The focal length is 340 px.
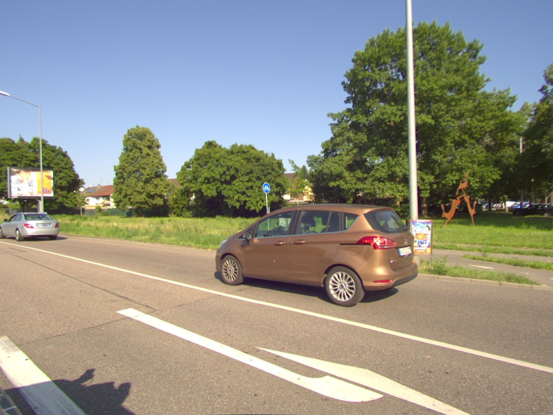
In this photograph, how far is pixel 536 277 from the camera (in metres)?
7.20

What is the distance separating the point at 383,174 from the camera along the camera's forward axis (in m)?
34.1

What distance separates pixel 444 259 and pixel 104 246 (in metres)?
13.8

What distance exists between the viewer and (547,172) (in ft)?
119

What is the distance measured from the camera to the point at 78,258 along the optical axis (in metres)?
10.6

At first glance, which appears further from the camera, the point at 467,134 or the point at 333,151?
the point at 333,151

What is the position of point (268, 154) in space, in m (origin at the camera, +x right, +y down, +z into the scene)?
(-1.19, -7.10, 47.31)

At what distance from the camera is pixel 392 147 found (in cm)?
3635

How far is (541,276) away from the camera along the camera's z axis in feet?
25.4

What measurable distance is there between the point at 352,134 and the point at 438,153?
9.22 metres

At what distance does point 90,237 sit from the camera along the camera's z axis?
1878cm

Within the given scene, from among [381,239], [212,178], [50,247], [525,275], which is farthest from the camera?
[212,178]

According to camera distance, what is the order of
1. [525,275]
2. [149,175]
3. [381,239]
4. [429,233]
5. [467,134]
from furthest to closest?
[149,175] → [467,134] → [525,275] → [381,239] → [429,233]

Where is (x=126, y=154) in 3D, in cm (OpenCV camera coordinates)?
(-2464, -850, 5511)

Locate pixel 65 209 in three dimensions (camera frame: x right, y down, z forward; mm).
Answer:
(-48476, 434, 76208)

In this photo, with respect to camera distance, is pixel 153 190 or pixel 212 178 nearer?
pixel 212 178

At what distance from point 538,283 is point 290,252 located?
16.6 ft

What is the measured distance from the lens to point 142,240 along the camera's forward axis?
51.2 feet

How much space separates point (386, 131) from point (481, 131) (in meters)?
11.9

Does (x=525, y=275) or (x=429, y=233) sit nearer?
(x=429, y=233)

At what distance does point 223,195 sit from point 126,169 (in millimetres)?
20725

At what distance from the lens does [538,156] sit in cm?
3268

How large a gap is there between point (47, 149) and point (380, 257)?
75313mm
